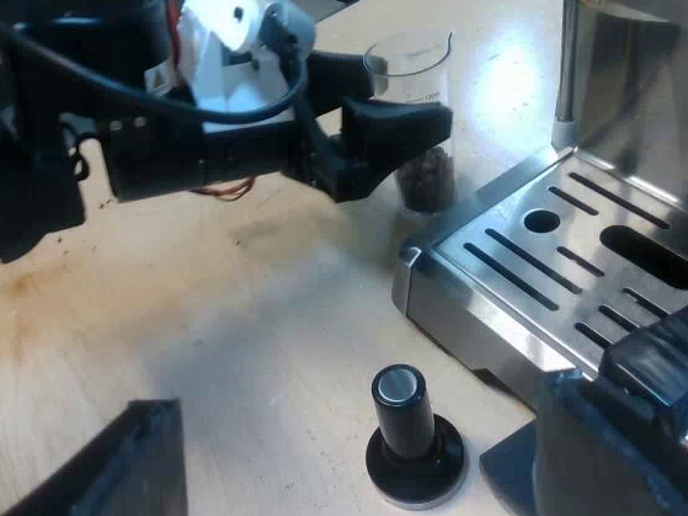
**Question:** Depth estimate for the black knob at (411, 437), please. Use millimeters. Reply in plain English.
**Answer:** In this image, the depth of the black knob at (411, 437) is roughly 347 millimeters.

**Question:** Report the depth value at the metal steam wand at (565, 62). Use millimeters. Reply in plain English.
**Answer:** Looking through the camera, the metal steam wand at (565, 62) is about 389 millimeters away.

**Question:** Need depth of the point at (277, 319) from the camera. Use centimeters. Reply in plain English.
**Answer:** The z-distance from the camera to the point at (277, 319) is 47.5 centimeters.

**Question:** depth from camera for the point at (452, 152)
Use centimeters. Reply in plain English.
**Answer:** The depth of the point at (452, 152) is 50.3 centimeters.

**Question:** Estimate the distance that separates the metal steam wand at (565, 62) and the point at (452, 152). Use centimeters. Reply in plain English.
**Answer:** Between the metal steam wand at (565, 62) and the point at (452, 152), the distance is 12.4 centimeters.

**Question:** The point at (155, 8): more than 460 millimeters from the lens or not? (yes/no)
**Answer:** No.

